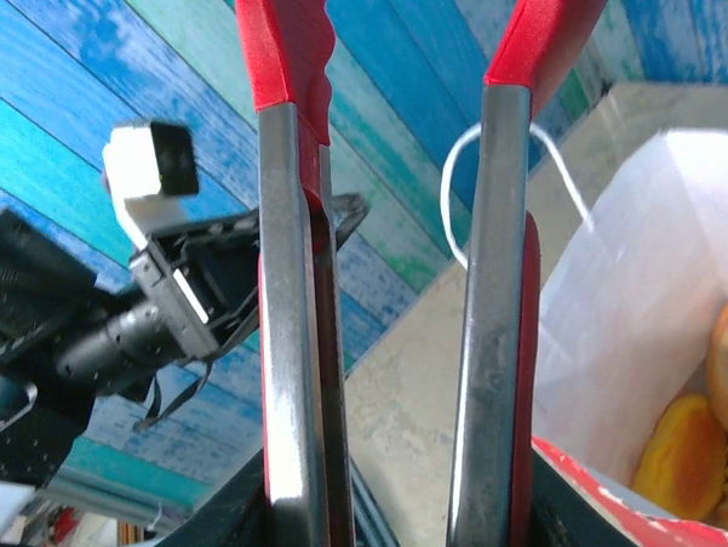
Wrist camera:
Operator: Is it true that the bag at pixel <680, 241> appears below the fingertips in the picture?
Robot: No
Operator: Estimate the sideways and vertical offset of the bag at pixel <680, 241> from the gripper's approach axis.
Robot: Right by 20 centimeters, down by 5 centimeters
